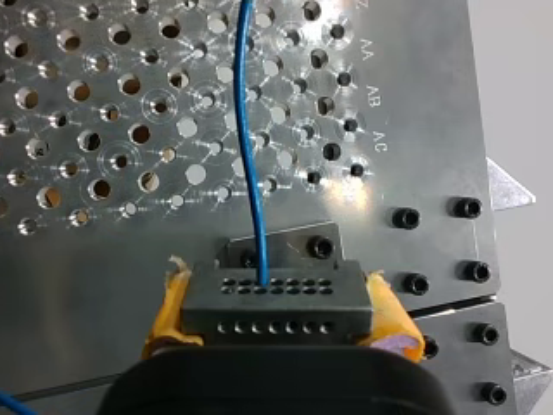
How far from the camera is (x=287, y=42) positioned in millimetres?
224

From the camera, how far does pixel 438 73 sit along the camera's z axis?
23.6cm

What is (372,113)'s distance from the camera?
0.232m

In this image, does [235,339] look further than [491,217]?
No

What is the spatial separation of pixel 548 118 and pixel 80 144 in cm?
22.3

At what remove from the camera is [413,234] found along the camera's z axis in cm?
23.8

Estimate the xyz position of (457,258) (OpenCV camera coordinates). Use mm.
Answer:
(84, 24, 242)

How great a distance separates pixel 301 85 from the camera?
22.6 centimetres

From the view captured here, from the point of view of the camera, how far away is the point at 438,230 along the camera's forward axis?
24.0cm

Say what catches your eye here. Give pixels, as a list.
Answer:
- dark connector (273, 300)

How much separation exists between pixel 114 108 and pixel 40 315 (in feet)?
0.297

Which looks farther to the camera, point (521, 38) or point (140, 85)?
point (521, 38)

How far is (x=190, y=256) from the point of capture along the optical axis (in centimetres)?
22.1

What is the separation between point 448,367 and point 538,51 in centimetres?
16.0

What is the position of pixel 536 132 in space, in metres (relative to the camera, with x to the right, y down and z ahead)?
(0.130, -0.037, 0.264)

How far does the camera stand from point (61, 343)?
214mm

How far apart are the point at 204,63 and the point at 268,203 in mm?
64

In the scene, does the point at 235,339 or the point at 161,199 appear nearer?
the point at 235,339
